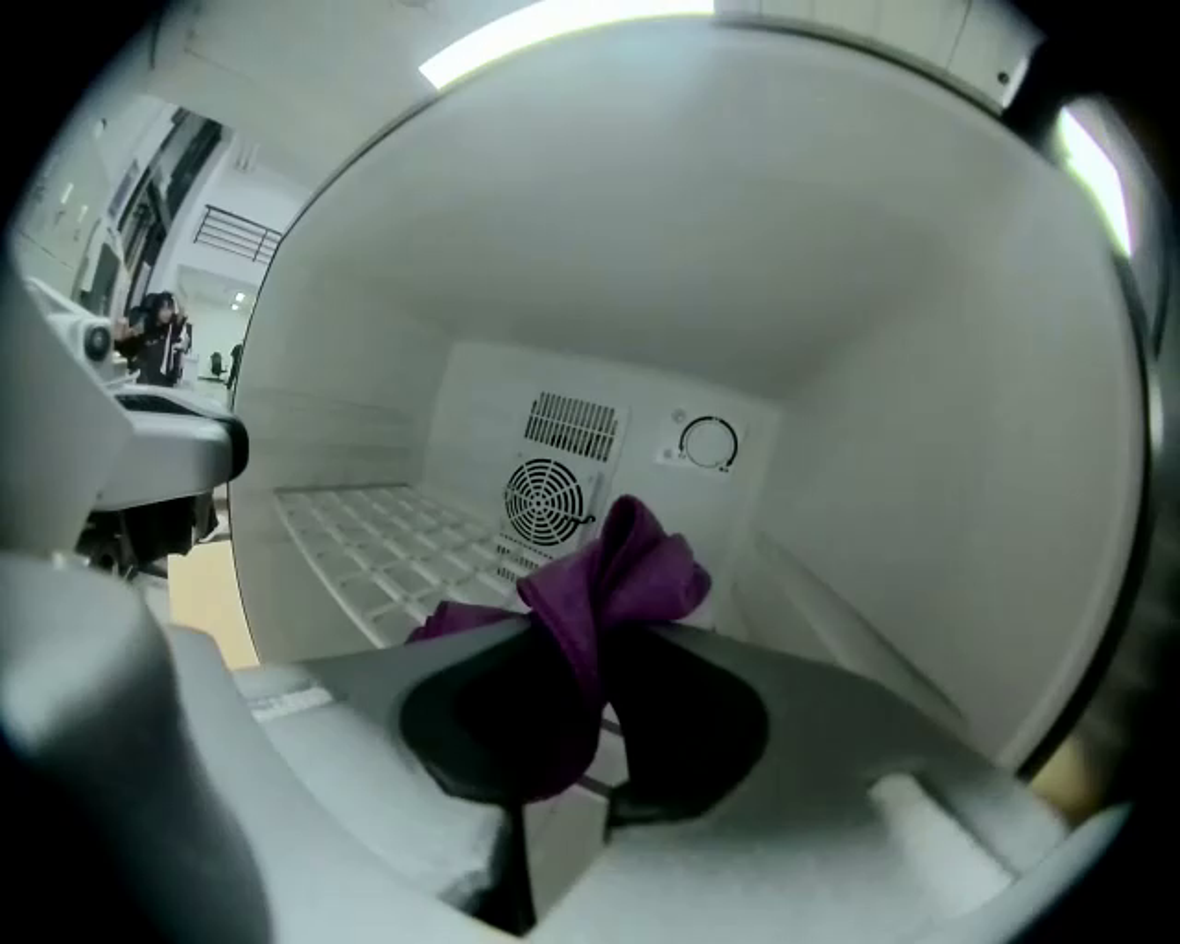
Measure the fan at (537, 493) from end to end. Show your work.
Actual span ≈ 8.3 cm
Edges: (519, 465), (568, 538)
Span in the image = √((568 - 519)² + (538 - 465)²) = 88 px
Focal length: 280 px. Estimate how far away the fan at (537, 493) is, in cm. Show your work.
Distance from the camera = focal length × actual span / span in the image = 280 × 8.3 / 88 = 26.4 cm
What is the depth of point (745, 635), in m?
0.135
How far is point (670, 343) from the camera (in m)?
0.164
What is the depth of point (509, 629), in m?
0.084
